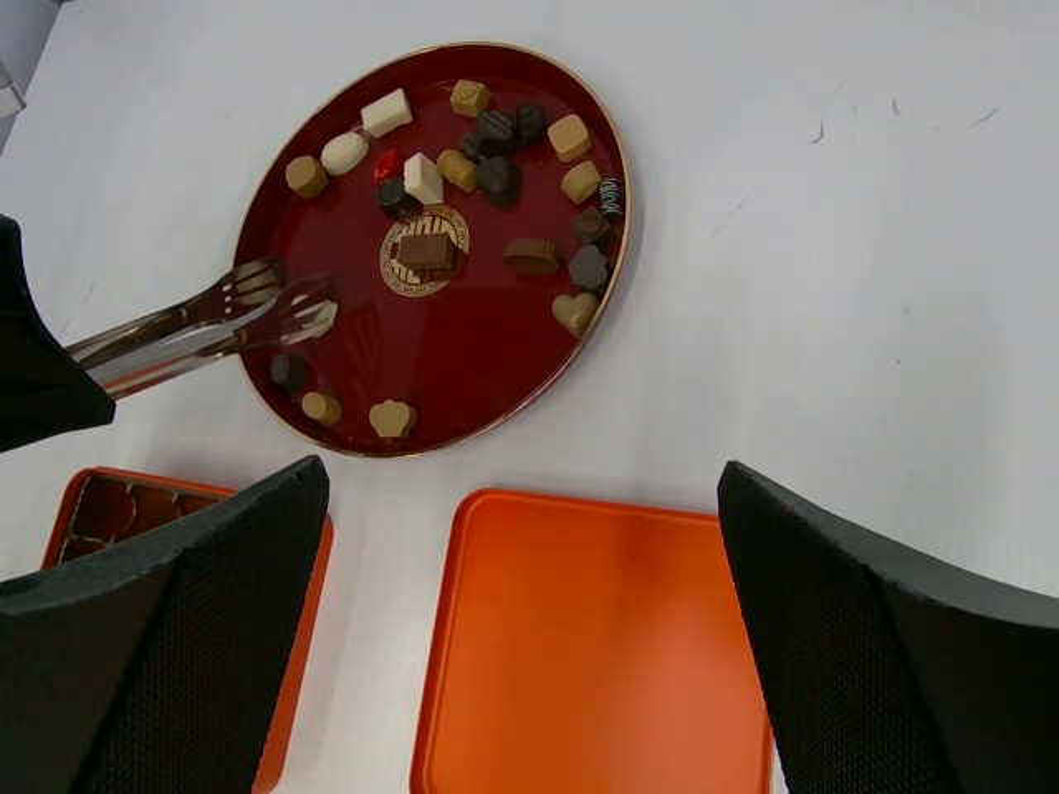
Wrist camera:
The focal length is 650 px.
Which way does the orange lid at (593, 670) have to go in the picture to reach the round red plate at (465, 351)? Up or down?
up
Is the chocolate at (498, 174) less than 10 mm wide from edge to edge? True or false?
False.
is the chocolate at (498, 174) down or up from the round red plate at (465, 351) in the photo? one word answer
up
